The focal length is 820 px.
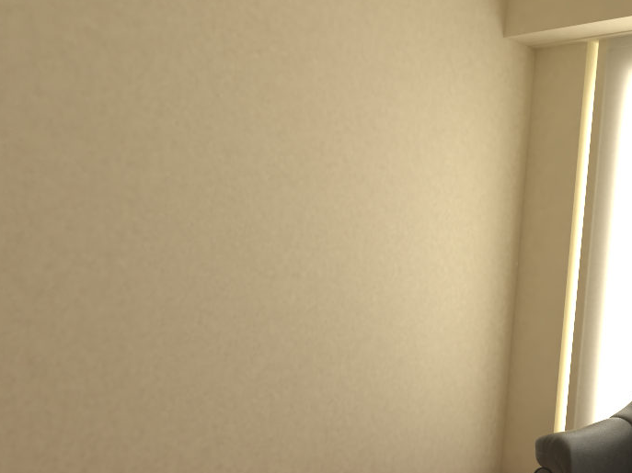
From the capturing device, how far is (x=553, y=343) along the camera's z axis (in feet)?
15.1

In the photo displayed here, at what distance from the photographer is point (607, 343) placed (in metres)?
4.31

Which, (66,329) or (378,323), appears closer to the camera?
(66,329)

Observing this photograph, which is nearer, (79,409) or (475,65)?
(79,409)

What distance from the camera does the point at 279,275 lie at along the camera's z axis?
372 centimetres

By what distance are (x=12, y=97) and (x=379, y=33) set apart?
6.00 ft

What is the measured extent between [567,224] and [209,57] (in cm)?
228

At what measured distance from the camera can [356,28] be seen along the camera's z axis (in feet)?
12.9

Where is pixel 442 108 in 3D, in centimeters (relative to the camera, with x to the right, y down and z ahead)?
(67, -68, 435)

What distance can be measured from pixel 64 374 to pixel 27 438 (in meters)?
0.27

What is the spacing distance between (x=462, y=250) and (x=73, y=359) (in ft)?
7.39

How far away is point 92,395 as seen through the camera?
3.18 metres

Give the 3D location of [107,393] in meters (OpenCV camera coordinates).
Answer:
(-0.82, 0.62, 3.22)

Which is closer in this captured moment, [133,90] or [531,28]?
[133,90]

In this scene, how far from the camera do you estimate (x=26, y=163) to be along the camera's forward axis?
9.81 ft

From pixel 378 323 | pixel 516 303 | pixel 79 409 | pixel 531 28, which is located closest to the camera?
pixel 79 409

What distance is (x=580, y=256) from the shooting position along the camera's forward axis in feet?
14.7

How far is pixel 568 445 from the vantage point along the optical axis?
3.33m

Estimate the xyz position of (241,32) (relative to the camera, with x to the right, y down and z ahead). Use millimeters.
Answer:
(-316, -867, 3538)

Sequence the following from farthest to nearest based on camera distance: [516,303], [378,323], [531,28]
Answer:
[516,303] → [531,28] → [378,323]

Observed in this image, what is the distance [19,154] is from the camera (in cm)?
297

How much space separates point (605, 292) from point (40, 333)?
2891 mm

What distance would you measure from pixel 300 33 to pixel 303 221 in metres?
0.85
